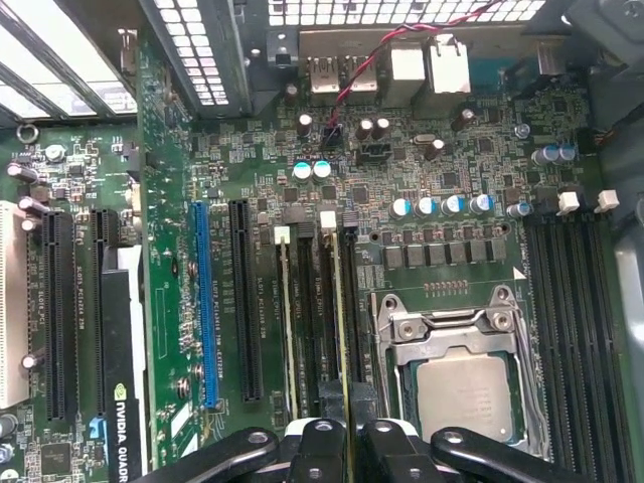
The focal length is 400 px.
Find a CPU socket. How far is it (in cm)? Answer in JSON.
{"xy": [463, 387], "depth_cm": 18.2}
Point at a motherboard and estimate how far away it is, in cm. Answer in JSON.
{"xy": [453, 171], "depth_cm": 19.9}
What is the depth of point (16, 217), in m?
0.172
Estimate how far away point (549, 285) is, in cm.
19.7
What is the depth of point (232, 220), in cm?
17.8
